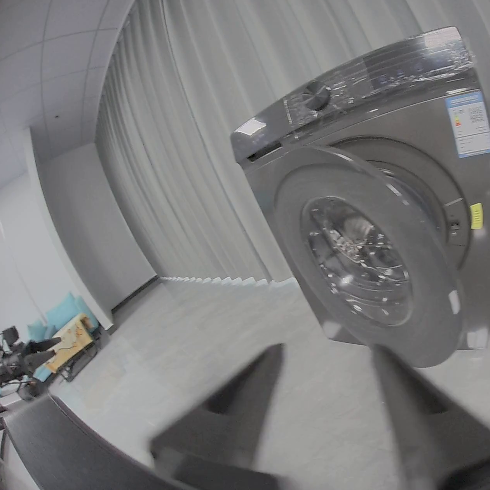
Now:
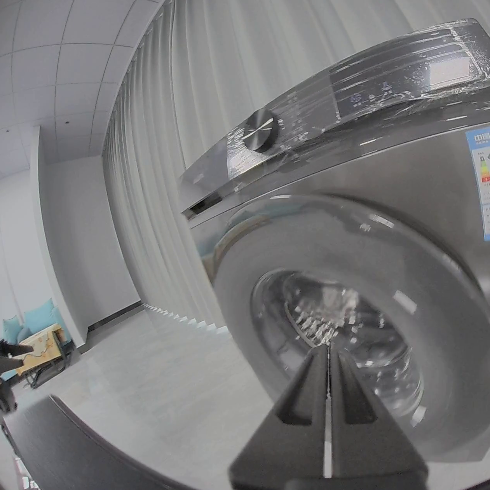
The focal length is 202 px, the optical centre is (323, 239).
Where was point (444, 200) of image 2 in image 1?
[434, 136]
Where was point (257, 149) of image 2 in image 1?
[316, 108]
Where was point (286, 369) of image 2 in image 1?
[329, 277]
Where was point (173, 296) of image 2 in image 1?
[194, 260]
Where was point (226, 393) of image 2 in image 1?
[265, 328]
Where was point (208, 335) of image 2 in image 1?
[235, 288]
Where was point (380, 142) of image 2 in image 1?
[394, 104]
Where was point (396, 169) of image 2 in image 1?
[407, 119]
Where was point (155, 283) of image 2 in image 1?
[173, 252]
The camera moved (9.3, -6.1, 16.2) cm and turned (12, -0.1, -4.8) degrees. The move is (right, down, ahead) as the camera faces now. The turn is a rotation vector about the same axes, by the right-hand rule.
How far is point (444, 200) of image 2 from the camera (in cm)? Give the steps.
In image 1: (434, 136)
Lens distortion: too large to triangulate
Estimated depth ≈ 18.5 cm
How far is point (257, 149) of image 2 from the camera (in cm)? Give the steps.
In image 1: (316, 108)
Lens distortion: too large to triangulate
Estimated depth ≈ 24.6 cm
